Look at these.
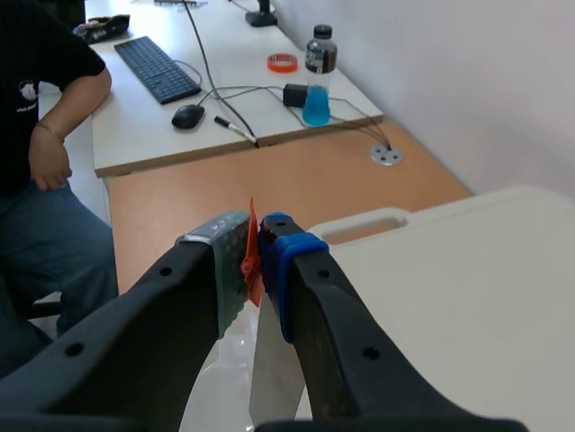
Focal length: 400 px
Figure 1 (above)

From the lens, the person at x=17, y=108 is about 0.834 m away.
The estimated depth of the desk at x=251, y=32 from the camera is 1.336 m.
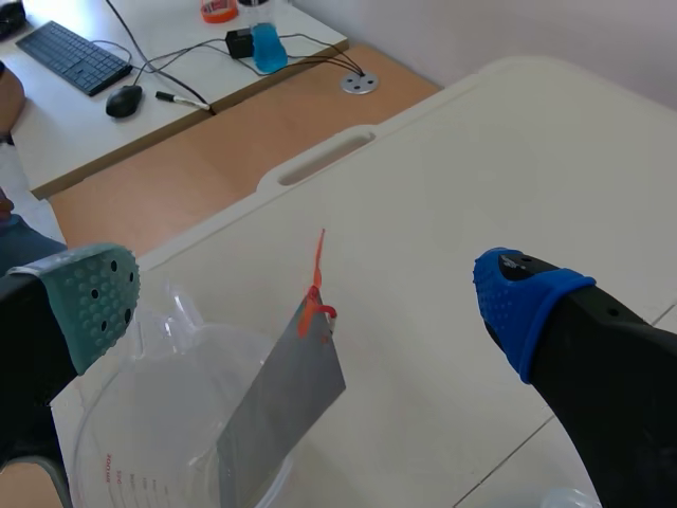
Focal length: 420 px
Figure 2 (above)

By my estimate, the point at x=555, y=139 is 0.361 m from the camera.
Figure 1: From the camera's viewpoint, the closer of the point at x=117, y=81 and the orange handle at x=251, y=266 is the orange handle at x=251, y=266.
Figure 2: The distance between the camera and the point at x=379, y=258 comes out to 0.310 m.
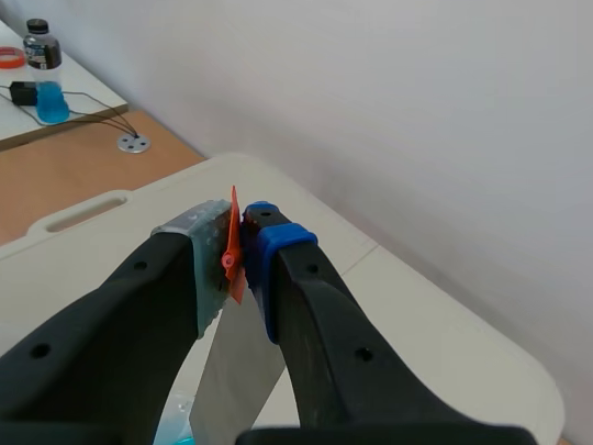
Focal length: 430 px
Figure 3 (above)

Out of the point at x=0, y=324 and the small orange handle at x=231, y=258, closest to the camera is the small orange handle at x=231, y=258.
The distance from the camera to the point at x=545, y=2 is 0.472 m.
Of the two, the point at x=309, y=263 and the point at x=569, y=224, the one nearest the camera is the point at x=309, y=263.
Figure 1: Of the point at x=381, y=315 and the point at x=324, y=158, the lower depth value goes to the point at x=381, y=315.
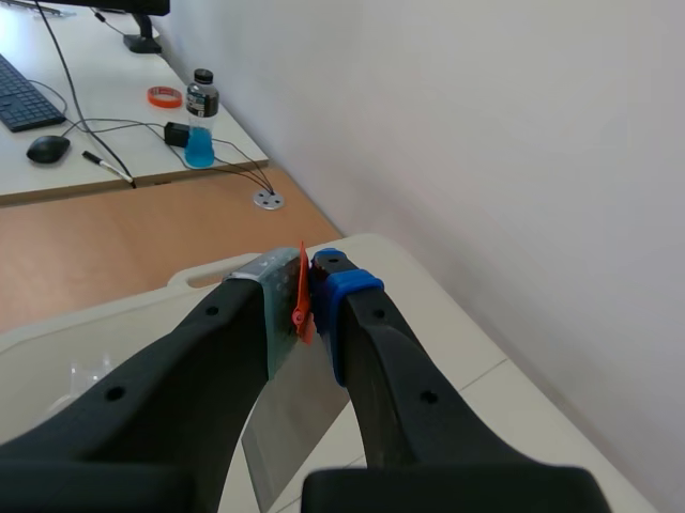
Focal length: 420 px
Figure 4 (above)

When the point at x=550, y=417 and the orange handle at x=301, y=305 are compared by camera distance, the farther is the point at x=550, y=417.
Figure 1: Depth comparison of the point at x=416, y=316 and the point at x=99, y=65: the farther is the point at x=99, y=65.
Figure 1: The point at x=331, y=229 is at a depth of 0.445 m.
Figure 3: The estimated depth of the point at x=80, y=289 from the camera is 0.447 m.
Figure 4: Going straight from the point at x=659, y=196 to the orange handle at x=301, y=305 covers 0.543 m.
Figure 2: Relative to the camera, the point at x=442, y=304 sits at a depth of 0.283 m.
